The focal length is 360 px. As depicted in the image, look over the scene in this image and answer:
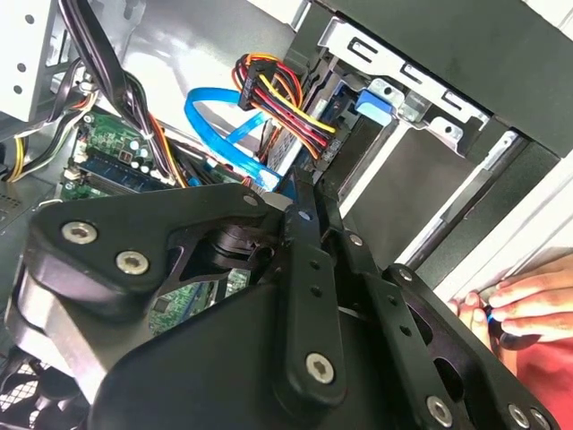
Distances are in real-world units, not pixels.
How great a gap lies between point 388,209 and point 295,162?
4.24 inches

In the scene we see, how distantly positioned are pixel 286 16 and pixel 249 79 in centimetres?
3.8

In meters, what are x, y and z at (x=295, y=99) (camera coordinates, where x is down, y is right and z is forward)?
(-0.070, 0.006, 0.220)

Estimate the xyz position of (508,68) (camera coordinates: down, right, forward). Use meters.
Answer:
(-0.058, 0.090, 0.141)

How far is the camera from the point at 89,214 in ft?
0.249

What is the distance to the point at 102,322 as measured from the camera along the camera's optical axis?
0.222 feet

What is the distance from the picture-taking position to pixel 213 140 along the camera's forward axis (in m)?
0.170

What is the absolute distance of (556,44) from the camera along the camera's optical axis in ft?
0.449

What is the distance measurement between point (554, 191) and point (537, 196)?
1.7cm

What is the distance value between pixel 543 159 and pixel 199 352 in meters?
0.171

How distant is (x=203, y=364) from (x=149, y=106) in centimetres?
30.2

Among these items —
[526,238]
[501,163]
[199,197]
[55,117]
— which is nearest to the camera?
[199,197]

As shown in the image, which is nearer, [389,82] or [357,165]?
[389,82]

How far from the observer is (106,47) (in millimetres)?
181

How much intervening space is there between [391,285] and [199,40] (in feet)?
0.882

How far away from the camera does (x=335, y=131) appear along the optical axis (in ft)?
0.542

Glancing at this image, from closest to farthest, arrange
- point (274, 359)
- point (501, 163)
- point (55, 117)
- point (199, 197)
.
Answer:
point (274, 359) < point (199, 197) < point (501, 163) < point (55, 117)

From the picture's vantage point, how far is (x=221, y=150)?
16.9 centimetres

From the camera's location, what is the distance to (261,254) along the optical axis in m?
0.118

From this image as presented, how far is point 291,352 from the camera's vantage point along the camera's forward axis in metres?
0.064

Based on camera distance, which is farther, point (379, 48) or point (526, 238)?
point (526, 238)

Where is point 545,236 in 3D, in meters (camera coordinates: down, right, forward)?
(0.027, 0.293, 0.395)

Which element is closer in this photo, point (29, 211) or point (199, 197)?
point (199, 197)
